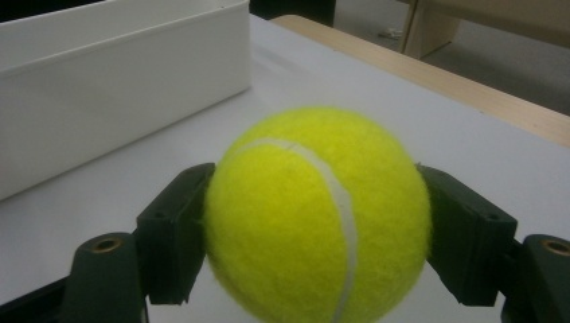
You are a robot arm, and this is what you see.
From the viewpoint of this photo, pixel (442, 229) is 79 mm away.
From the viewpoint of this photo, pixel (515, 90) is 1531 mm away.
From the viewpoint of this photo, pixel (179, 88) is 271 mm away.
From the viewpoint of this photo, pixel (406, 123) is 290 mm away.
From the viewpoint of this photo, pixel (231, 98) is 320 mm away.
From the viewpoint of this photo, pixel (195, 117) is 298 mm away.
